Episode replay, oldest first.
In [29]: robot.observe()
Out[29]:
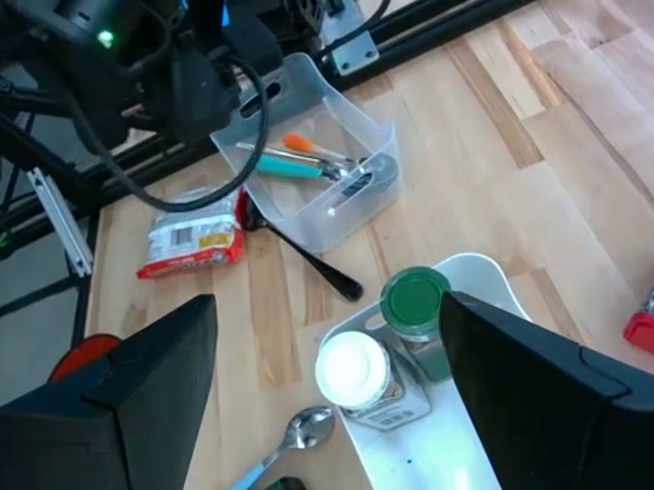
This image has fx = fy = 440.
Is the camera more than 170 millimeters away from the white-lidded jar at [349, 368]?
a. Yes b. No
a. Yes
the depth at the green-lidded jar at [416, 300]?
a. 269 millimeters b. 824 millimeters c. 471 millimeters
a. 269 millimeters
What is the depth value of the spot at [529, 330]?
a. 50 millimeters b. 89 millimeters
b. 89 millimeters
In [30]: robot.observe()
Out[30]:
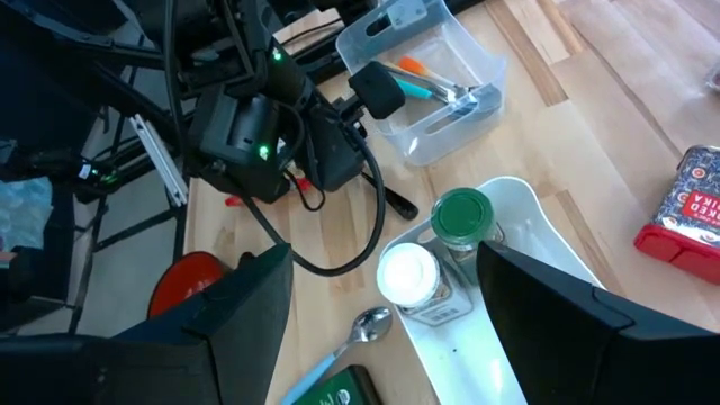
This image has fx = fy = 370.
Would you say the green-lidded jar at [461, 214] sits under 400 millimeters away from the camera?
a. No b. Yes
b. Yes
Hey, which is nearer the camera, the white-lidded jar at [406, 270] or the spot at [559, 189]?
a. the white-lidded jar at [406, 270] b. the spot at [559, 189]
a. the white-lidded jar at [406, 270]
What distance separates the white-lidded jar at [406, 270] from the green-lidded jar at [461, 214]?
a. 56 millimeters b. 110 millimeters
a. 56 millimeters
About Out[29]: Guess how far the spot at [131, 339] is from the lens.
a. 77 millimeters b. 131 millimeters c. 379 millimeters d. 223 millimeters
a. 77 millimeters
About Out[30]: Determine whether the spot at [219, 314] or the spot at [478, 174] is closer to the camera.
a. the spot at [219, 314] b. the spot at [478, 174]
a. the spot at [219, 314]
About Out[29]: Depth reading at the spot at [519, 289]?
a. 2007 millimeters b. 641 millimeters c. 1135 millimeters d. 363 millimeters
d. 363 millimeters
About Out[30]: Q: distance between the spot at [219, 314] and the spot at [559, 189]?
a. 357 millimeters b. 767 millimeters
a. 357 millimeters
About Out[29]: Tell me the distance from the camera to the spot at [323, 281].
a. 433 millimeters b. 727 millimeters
a. 433 millimeters
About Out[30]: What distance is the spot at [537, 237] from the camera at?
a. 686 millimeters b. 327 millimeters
b. 327 millimeters
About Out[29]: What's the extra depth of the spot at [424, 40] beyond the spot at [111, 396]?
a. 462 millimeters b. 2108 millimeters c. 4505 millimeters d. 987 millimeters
a. 462 millimeters
